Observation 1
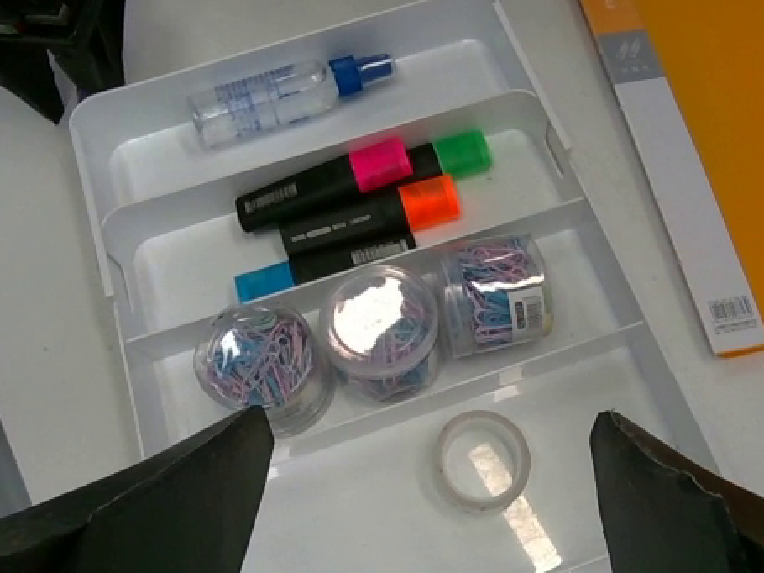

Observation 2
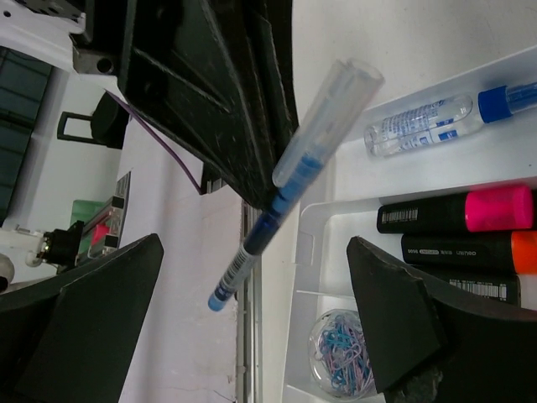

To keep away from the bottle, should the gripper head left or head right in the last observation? left
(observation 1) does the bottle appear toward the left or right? left
